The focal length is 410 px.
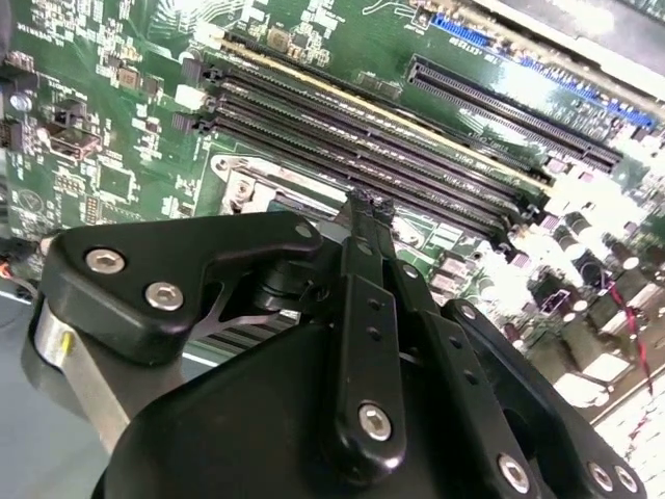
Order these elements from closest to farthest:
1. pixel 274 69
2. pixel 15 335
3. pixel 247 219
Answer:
1. pixel 247 219
2. pixel 274 69
3. pixel 15 335

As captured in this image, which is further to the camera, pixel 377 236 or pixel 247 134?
pixel 247 134

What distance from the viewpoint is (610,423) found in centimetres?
19.3

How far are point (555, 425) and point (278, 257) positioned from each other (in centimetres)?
7.2

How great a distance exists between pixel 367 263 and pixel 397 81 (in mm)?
84

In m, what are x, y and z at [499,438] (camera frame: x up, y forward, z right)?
(-0.032, 0.069, 0.029)

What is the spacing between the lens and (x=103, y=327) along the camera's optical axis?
68 millimetres

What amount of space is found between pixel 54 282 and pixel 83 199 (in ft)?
0.497

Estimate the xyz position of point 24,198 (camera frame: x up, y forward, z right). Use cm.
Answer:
(2.4, 20.0, -15.1)

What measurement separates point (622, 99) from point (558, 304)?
12.7 cm

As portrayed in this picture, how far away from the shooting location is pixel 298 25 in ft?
0.492

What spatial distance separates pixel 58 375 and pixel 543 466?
0.098 meters

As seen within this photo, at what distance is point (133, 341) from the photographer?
0.067 metres

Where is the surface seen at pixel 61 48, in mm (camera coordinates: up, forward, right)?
(79, 162, -107)

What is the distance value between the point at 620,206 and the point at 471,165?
0.070 metres

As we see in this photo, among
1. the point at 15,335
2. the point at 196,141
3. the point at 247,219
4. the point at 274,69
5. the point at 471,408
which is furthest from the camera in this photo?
the point at 15,335

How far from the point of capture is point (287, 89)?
0.521 ft

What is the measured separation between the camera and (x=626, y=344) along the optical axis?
193 millimetres

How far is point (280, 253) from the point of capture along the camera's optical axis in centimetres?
10.2

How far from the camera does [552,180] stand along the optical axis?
6.18 inches

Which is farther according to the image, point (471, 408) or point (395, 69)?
point (395, 69)

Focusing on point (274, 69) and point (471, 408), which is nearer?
point (471, 408)

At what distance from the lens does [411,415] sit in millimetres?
77
